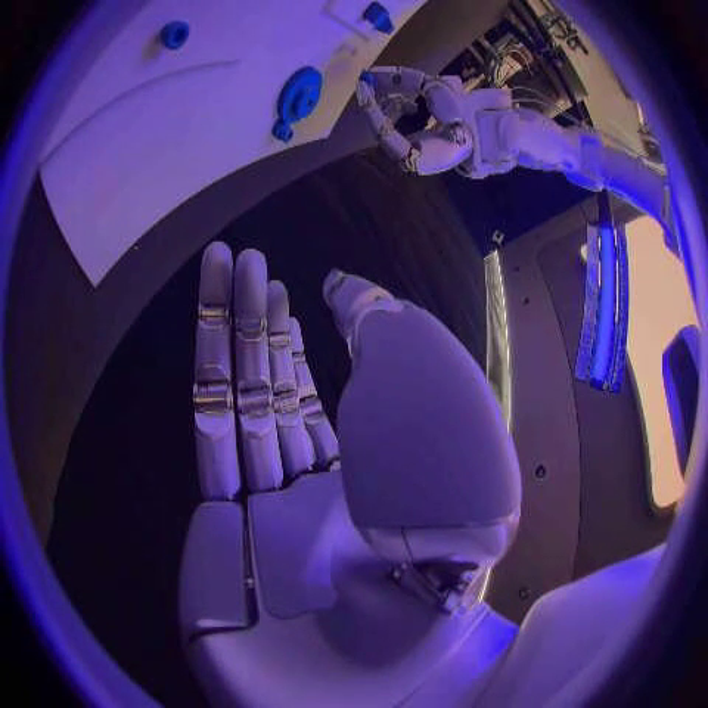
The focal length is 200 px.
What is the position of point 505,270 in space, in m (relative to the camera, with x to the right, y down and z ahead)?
(1.950, -0.824, 1.967)

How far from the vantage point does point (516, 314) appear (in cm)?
162.1

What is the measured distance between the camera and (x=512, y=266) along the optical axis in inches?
73.83

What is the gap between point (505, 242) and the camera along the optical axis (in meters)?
2.077

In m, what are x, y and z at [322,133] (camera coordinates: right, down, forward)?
(-0.048, -0.305, 0.264)

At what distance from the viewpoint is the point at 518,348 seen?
1484mm

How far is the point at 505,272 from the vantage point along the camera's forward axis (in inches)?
77.03

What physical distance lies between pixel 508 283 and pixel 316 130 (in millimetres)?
2542

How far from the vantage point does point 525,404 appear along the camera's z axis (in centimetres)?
123.2

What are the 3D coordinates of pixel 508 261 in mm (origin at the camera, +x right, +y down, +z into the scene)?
(2023, -929, 1964)

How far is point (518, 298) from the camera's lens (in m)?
1.662

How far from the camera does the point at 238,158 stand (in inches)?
6.27

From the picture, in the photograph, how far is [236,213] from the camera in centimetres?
24.6
